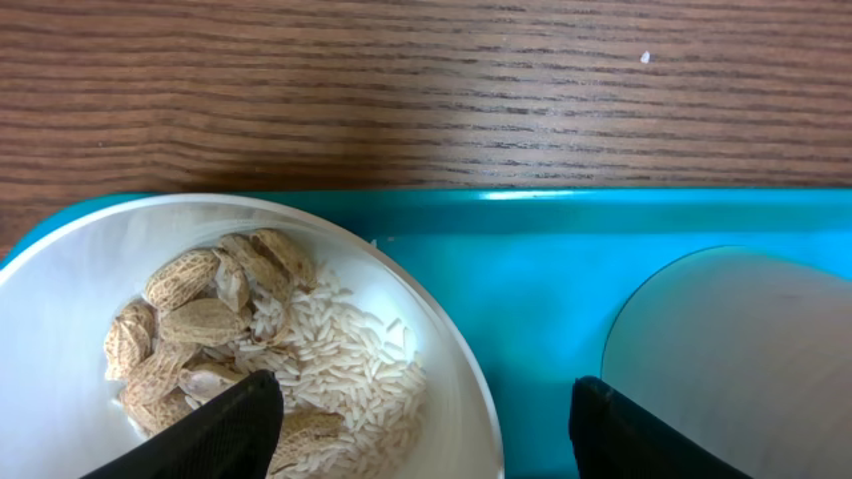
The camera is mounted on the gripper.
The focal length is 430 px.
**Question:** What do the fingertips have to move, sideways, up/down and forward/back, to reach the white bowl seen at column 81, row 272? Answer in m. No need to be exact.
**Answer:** left by 0.08 meters, then up by 0.02 meters, then forward by 0.01 meters

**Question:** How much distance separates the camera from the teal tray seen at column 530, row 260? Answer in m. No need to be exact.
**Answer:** about 0.13 meters

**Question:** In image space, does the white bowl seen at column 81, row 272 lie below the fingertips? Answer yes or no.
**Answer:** no

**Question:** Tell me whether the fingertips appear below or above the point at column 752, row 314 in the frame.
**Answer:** below

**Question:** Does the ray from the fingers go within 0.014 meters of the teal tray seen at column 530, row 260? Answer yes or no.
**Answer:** no

